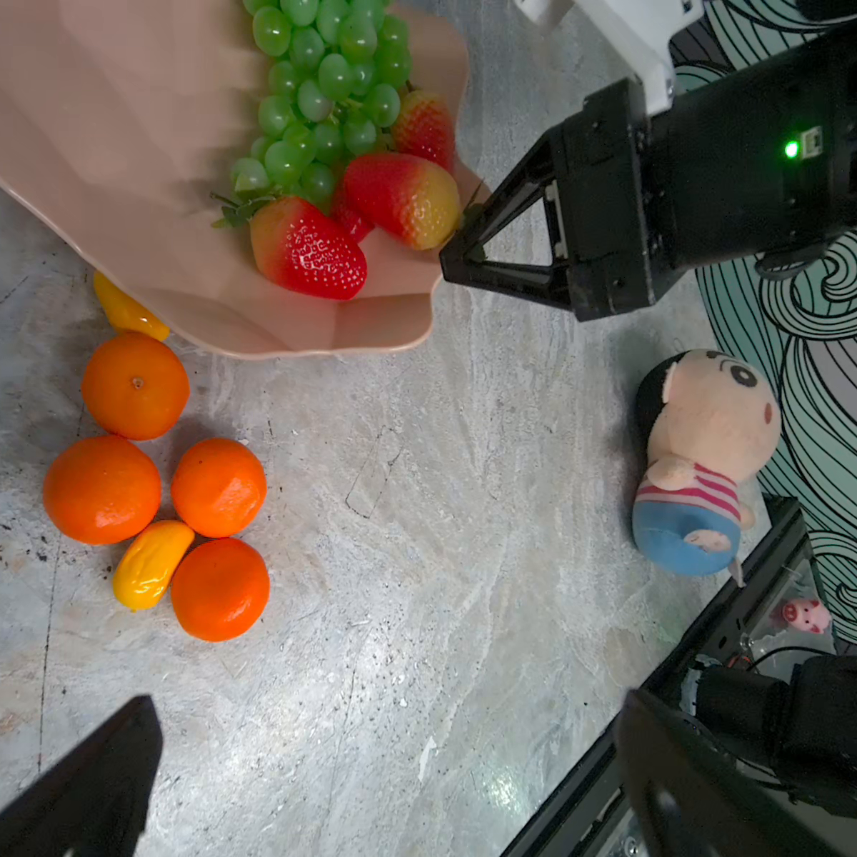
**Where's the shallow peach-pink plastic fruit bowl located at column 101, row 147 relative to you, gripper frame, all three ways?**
left by 5.0 in, up by 4.0 in, forward by 7.4 in

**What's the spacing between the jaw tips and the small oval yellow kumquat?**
approx. 6.1 in

